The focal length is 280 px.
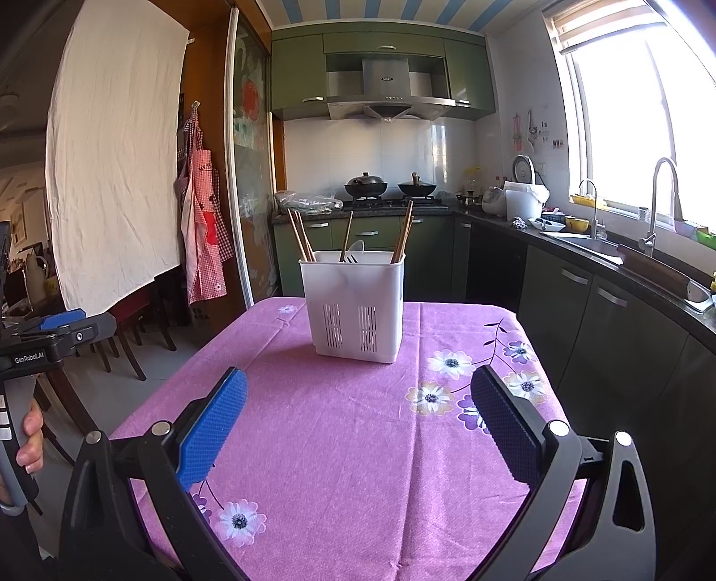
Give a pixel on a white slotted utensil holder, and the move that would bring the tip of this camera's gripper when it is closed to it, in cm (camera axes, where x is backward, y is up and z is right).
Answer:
(355, 304), offset (-24.7, 2.3, -0.1)

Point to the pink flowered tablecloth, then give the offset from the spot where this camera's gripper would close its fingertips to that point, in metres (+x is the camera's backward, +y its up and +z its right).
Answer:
(358, 447), offset (-0.137, -0.129, 0.002)

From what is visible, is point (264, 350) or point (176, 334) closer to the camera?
point (264, 350)

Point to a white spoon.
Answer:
(355,250)

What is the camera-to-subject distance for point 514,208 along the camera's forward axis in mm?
1210

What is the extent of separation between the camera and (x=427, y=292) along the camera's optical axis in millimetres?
2035

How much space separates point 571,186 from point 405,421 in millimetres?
1680

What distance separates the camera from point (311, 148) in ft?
6.793

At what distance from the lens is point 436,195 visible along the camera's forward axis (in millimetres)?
2224

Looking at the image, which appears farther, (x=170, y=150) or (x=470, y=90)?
(x=470, y=90)

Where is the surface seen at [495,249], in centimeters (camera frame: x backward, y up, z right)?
(-128.1, 23.6, 71.9)

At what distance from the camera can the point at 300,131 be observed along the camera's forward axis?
2.012 metres

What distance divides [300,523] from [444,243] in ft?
6.259

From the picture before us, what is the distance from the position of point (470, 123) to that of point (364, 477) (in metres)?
2.695

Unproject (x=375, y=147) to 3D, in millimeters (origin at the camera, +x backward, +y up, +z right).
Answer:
(-2086, 1241, 168)

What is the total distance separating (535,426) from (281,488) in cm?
25.1

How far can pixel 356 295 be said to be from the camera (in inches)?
14.54

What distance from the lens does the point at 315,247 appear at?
6.138 feet

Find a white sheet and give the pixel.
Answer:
(116, 157)

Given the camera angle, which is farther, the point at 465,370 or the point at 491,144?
the point at 491,144

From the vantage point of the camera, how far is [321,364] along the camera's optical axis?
0.414 meters
